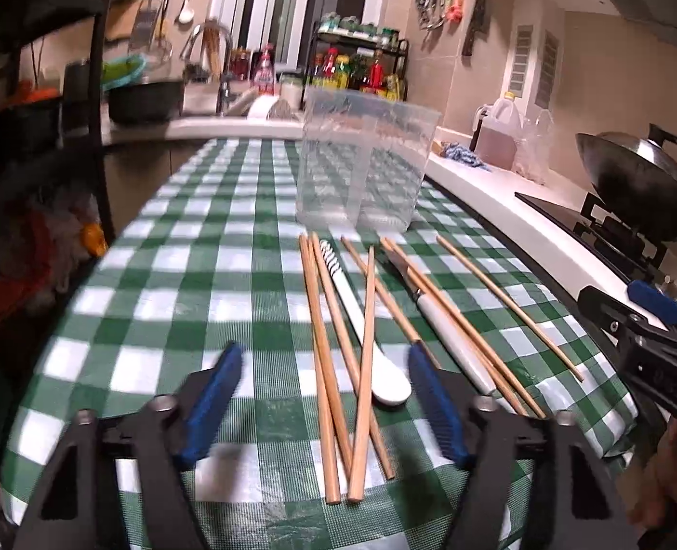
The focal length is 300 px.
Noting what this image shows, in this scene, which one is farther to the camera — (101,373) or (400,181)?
(400,181)

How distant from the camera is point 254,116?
0.754 meters

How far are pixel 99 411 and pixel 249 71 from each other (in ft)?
4.331

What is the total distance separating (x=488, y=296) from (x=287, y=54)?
1.344m

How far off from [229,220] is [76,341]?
21.0 centimetres

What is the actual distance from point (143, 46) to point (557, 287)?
1563 millimetres

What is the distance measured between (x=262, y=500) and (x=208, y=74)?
1.208 metres

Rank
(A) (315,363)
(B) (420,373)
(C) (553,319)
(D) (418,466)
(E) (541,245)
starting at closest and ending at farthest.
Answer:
(B) (420,373) → (D) (418,466) → (A) (315,363) → (C) (553,319) → (E) (541,245)

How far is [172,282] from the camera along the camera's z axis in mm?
210

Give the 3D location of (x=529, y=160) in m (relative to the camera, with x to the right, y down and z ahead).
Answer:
(0.598, -0.347, 0.730)

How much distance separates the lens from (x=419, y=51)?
35.72 inches

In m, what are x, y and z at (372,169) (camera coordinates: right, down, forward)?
(0.038, -0.115, 0.310)

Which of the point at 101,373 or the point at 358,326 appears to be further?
the point at 358,326

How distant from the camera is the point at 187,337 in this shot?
17.2 cm

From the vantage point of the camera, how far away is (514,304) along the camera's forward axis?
25.8 centimetres

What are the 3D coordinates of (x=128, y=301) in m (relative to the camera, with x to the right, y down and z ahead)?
(-0.157, 0.021, 0.182)

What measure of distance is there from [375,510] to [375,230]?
0.294 m

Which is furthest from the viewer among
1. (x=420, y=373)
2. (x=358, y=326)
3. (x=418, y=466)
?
(x=358, y=326)

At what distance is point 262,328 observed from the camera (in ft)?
0.633

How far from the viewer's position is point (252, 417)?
0.455ft

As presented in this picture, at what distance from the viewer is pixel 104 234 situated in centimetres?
67.1

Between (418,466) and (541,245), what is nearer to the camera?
(418,466)

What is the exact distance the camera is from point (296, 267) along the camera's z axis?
25.6 centimetres
